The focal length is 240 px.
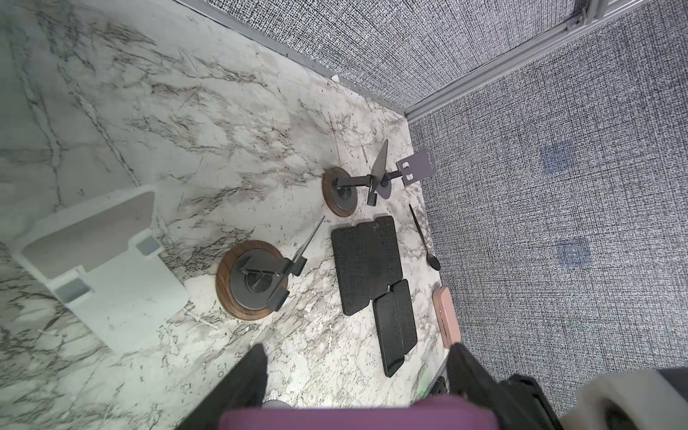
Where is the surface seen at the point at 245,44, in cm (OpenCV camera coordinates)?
(-16.6, -25.0, 36.4)

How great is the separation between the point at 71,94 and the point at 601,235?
0.94 m

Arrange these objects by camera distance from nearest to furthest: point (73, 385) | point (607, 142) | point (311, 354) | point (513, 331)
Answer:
point (73, 385), point (311, 354), point (607, 142), point (513, 331)

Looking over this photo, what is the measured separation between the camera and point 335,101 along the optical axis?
0.51 metres

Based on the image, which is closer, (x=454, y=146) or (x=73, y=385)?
(x=73, y=385)

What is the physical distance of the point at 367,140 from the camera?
0.58 meters

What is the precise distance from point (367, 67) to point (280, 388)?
624mm

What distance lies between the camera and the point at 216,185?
29.6 cm

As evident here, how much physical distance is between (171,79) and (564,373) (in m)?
1.02

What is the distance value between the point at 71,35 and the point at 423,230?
72.5 centimetres

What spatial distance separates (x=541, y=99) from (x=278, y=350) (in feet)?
2.66

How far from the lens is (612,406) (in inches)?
3.85

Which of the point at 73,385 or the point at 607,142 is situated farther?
the point at 607,142

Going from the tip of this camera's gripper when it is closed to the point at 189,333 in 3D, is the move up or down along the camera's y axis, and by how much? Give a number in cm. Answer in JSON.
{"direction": "down", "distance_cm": 5.9}

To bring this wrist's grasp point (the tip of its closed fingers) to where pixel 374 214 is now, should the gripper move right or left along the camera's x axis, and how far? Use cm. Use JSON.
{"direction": "right", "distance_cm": 4.7}

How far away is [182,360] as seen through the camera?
241 millimetres

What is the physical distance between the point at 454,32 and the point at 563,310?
2.328 ft

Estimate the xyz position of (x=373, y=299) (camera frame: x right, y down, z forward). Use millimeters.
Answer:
(40, 151, 492)

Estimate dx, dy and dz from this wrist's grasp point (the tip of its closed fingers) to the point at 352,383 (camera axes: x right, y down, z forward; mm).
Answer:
(-4, 207, 313)

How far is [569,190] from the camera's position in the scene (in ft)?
2.00

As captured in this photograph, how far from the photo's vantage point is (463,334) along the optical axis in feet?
2.67

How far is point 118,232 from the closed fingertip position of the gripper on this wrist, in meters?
0.18

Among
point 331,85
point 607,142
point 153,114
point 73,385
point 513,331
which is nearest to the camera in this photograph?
point 73,385

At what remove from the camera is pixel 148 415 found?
0.708ft

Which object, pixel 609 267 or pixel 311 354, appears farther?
pixel 609 267

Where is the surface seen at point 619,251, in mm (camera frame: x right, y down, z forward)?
(624, 67, 565)

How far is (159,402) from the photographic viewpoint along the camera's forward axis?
22.3 centimetres
